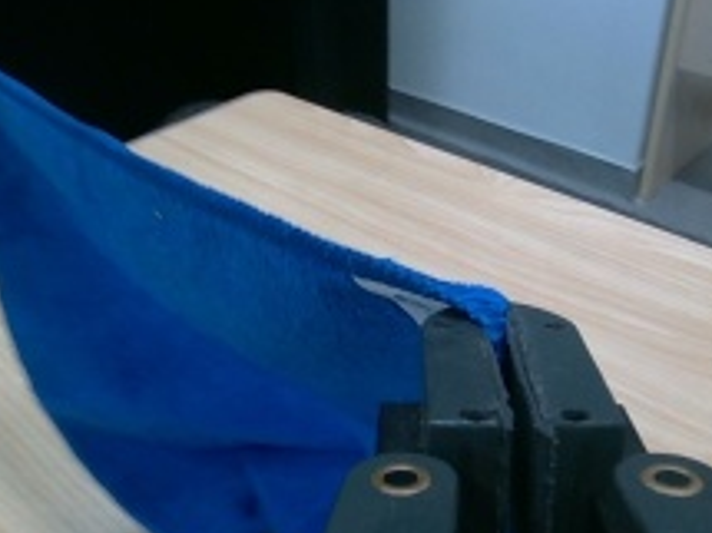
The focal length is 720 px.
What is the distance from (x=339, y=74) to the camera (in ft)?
5.541

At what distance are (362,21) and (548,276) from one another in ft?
4.339

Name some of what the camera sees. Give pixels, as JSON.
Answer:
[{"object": "cloth", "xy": [177, 369]}, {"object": "small white label", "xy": [402, 299]}]

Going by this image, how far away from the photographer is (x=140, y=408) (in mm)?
274

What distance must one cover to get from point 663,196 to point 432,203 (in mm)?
1260

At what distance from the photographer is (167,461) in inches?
11.83

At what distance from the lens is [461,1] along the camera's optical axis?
5.695 ft

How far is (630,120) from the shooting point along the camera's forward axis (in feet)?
5.134

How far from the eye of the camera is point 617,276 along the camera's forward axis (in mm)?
475

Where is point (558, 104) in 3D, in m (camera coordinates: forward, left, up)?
(1.679, -0.477, 0.381)

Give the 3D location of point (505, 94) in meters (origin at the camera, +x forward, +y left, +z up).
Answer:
(1.772, -0.370, 0.422)

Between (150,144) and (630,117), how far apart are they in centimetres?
120.4

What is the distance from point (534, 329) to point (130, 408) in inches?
8.30

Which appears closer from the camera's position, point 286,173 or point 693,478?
point 693,478

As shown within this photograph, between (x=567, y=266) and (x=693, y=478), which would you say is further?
(x=567, y=266)

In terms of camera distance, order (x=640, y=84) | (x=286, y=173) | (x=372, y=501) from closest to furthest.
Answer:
(x=372, y=501) < (x=286, y=173) < (x=640, y=84)

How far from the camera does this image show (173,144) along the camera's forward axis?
68.0cm

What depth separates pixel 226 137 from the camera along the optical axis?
68.6cm
